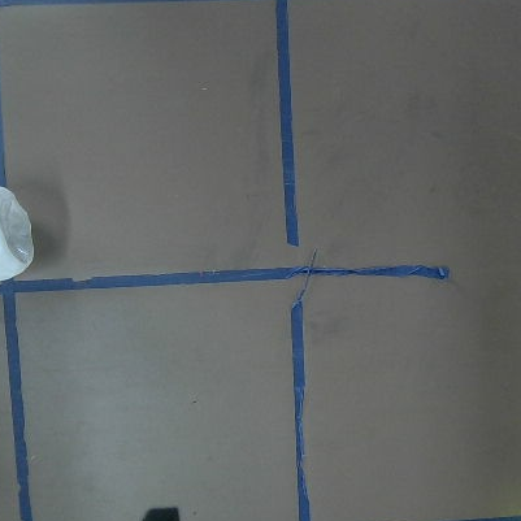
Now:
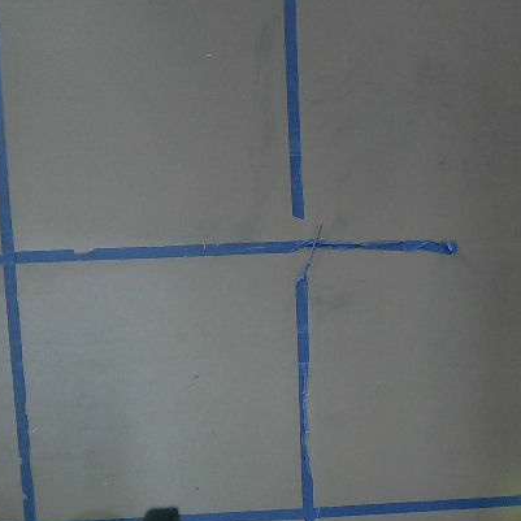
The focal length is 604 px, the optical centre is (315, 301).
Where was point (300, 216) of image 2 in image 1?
[295, 243]
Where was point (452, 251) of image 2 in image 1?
[444, 276]
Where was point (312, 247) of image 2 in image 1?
[307, 273]
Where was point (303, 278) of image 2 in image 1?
[298, 304]
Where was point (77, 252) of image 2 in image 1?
[75, 281]
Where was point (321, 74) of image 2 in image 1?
[314, 106]
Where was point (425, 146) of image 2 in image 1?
[416, 174]
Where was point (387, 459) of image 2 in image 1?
[383, 482]
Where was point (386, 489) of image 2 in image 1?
[383, 511]
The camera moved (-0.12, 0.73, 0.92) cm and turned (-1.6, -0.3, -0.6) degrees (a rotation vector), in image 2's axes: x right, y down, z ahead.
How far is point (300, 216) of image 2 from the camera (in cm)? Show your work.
Same point in image 1: (295, 243)
Lens distortion: small
Without the rotation = (295, 243) rotated by (1.6, 0.3, 0.6) degrees = (299, 226)
Parallax in y = 226 − 216 = 10 px
Pixels from centre = 226 − 301 = -75 px
Depth = (focal length × move down − pixels from centre × move ahead) ÷ parallax = (604 × 0.73 − (-75) × 0.92) ÷ 10 = (440.92 − (-69)) ÷ 10 = 509.92 ÷ 10 = 51.0 cm
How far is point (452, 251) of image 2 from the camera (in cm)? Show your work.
Same point in image 1: (444, 276)
Lens distortion: small
Without the rotation = (444, 276) rotated by (1.6, 0.3, 0.6) degrees = (448, 260)
Parallax in y = 260 − 251 = 9 px, too small to triangulate
Depth by eye ≈ 52.3 cm
